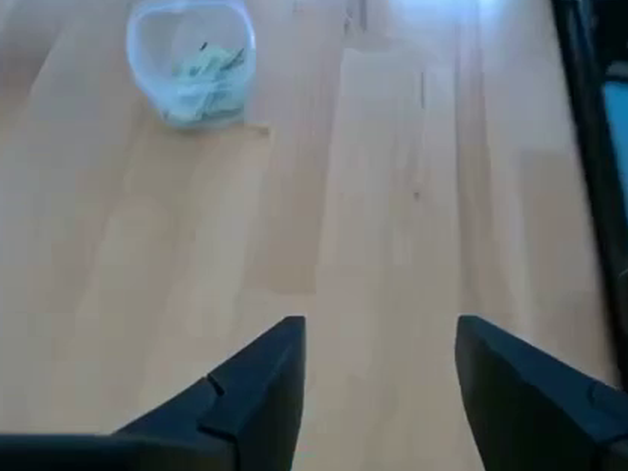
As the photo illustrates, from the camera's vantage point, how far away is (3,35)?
0.41m

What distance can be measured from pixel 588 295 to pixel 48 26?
47.3cm

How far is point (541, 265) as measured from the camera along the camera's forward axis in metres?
0.32

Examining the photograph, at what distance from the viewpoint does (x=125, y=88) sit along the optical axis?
390 millimetres

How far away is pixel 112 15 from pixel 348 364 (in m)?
0.36

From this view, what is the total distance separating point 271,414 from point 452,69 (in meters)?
0.40

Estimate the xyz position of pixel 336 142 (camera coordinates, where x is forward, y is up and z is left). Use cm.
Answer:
(37.1, 7.0, -1.7)

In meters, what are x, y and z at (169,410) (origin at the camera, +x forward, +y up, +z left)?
(0.062, -0.023, 0.019)

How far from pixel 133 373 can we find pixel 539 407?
0.26 meters

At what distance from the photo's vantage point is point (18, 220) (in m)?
0.33

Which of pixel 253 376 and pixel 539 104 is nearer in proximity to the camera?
pixel 253 376

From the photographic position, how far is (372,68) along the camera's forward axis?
410mm

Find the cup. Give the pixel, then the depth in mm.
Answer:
(192, 57), 356 mm

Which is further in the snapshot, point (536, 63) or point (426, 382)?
point (536, 63)

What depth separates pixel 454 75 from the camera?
0.41 m

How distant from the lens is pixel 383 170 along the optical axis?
0.36m

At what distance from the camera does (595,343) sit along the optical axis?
298 millimetres

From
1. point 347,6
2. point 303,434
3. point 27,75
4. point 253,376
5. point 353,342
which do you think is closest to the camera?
point 253,376
